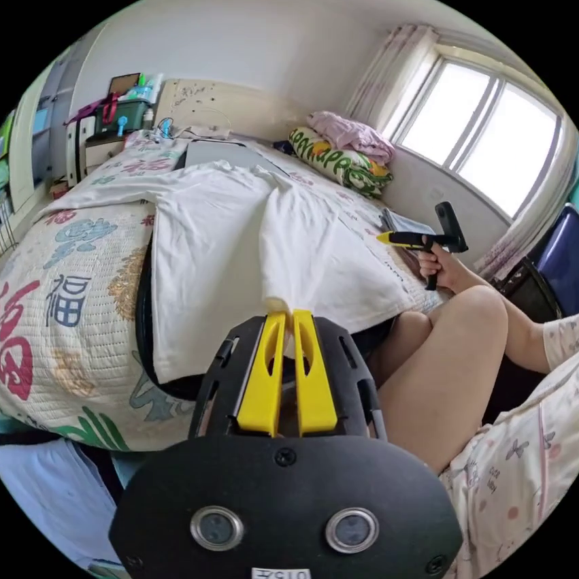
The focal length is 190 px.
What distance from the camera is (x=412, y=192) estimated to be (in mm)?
1433

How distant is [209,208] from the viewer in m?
0.438

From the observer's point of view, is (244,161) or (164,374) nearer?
(164,374)

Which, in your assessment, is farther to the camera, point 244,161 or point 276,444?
point 244,161

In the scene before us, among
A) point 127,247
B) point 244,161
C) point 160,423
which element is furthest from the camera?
point 244,161

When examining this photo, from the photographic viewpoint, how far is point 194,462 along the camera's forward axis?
3.7 centimetres

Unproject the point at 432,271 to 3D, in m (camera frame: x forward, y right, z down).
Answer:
(0.359, 0.320, -0.048)

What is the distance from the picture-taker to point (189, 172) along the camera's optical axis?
583mm

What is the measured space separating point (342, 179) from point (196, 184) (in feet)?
4.419

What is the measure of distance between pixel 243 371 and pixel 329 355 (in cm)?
4.0

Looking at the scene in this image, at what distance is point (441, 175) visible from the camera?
1165 millimetres

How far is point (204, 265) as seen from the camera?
1.005 feet

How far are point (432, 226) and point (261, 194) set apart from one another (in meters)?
1.521

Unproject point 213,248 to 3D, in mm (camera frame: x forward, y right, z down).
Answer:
(342, -142, -79)

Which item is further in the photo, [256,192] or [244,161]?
[244,161]

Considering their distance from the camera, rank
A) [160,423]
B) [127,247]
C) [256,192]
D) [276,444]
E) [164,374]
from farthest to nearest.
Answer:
[256,192] → [127,247] → [160,423] → [164,374] → [276,444]

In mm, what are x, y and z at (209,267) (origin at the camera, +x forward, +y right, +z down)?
(307, -134, -38)

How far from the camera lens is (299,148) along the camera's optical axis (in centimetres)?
173.1

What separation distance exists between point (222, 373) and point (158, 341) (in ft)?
0.608

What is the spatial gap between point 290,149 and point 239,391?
2.436m

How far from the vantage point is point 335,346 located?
89 mm

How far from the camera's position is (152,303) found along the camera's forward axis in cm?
22.4

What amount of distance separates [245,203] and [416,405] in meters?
0.601
